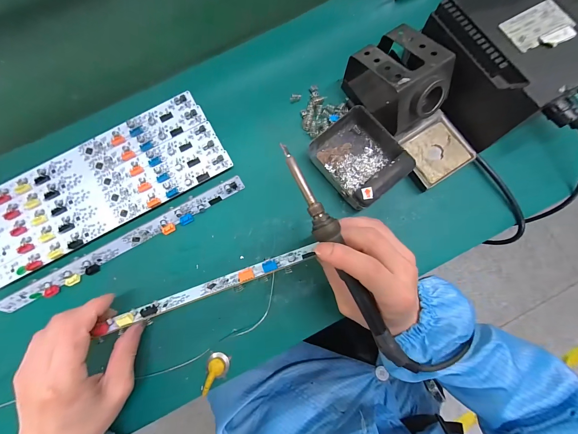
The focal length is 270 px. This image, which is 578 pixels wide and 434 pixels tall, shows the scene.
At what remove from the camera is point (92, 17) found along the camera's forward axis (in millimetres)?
336

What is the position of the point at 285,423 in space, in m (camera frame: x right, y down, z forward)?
(-0.006, 0.301, 0.387)

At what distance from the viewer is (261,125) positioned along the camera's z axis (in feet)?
1.046

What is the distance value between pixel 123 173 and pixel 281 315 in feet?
0.787

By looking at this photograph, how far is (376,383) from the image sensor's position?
0.396 metres

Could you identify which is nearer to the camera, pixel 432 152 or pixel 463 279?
pixel 432 152

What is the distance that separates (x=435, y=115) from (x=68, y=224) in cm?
42.9

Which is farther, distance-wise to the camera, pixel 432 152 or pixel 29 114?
pixel 29 114

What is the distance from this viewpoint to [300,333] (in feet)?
0.954

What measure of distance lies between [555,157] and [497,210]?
9.5 cm

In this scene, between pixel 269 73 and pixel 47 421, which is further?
pixel 269 73

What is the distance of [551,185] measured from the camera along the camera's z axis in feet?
1.023

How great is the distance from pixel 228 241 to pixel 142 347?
14.3cm

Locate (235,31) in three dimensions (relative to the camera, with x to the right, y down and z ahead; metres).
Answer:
(-0.066, -0.230, 0.330)

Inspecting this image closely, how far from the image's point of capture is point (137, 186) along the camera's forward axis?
0.300m

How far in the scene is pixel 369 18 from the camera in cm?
33.1

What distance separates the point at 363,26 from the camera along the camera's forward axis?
1.081 ft

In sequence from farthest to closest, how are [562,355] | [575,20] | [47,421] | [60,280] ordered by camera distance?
[562,355] → [60,280] → [575,20] → [47,421]

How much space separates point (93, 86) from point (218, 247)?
0.259m

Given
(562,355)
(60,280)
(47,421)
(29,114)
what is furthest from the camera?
(562,355)

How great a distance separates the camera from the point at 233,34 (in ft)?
1.081

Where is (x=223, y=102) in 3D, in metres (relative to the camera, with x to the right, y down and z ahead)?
(-0.078, -0.137, 0.318)

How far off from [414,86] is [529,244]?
1100 mm
